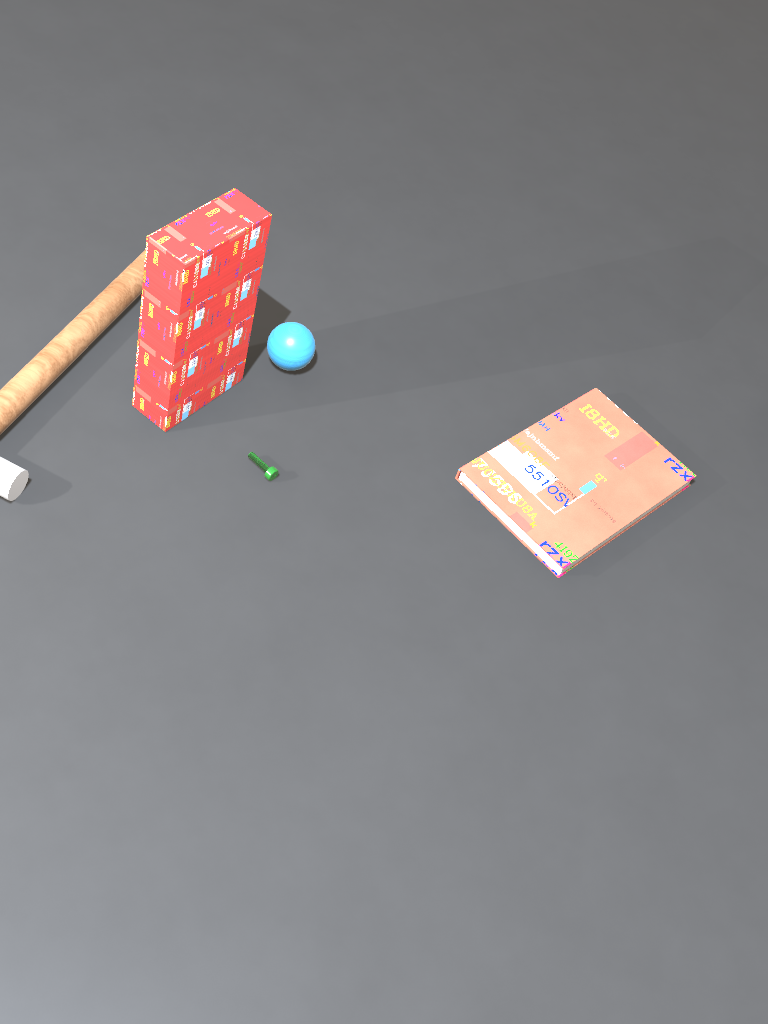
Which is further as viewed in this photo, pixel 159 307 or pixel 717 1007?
pixel 159 307

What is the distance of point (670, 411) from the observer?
120.9 cm

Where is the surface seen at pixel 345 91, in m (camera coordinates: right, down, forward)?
(-0.043, -0.471, 1.423)

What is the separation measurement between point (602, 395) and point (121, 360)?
0.439m

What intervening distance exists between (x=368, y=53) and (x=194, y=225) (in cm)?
63.5

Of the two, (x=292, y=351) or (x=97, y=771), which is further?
(x=292, y=351)

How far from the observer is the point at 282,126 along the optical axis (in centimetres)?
135.8

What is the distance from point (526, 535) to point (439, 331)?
0.250 metres

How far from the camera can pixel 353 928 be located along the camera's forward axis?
83.2cm

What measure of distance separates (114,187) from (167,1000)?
2.556 ft

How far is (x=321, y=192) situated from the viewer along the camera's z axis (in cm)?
130.2

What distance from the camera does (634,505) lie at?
3.619 ft

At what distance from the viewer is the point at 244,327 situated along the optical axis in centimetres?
105.6

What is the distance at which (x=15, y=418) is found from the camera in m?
1.022

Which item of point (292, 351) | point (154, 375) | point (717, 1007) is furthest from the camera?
point (292, 351)

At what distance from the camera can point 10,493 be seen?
0.972 metres

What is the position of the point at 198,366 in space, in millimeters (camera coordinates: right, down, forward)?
(-151, -118, 1034)
